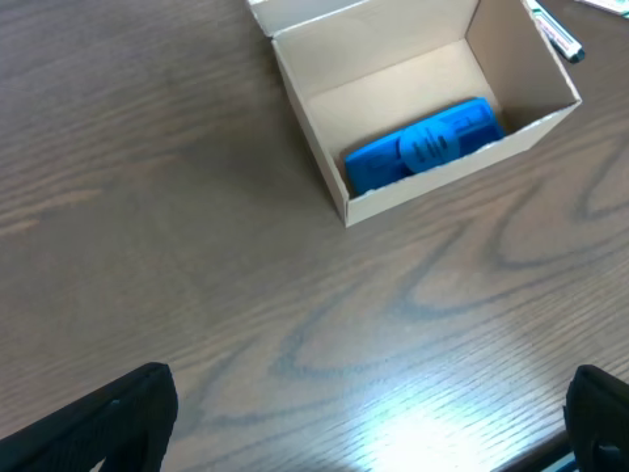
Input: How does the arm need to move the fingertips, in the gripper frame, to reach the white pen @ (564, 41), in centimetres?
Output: Right by 19.2 centimeters, up by 6.2 centimeters and forward by 38.6 centimeters.
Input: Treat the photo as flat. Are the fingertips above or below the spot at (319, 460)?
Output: Above.
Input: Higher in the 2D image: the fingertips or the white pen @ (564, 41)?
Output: The white pen @ (564, 41).
